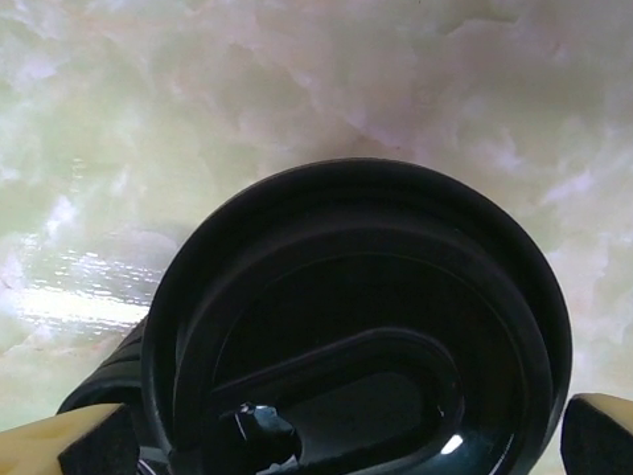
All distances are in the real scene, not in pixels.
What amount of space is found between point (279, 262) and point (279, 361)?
0.060 ft

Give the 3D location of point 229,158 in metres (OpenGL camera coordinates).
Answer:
(-0.035, 0.032, -0.207)

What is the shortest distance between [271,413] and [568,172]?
0.167m

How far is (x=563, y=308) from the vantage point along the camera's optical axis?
101mm

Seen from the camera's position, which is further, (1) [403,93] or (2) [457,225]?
(1) [403,93]

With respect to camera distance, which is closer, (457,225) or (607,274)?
(457,225)

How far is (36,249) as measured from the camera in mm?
219

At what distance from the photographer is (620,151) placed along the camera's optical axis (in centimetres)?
20.2

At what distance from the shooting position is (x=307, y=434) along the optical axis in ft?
0.312

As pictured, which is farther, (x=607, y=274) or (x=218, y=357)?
(x=607, y=274)

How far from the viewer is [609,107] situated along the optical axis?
7.78 inches

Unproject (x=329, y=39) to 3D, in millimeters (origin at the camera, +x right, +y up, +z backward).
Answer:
(5, 76, -195)

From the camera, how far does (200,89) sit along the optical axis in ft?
0.659

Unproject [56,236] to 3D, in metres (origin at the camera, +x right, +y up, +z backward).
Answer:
(-0.108, 0.001, -0.217)

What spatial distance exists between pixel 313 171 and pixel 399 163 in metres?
0.018

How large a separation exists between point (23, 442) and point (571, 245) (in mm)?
203

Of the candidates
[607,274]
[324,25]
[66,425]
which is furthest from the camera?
[607,274]

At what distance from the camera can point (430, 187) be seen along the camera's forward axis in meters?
0.101

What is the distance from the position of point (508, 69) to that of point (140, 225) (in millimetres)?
160

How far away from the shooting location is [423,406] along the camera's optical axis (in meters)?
0.094

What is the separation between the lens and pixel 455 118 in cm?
20.1

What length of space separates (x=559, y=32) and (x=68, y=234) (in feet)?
0.700

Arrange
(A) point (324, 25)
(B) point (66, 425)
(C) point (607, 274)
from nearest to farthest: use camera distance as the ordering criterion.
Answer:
(B) point (66, 425), (A) point (324, 25), (C) point (607, 274)
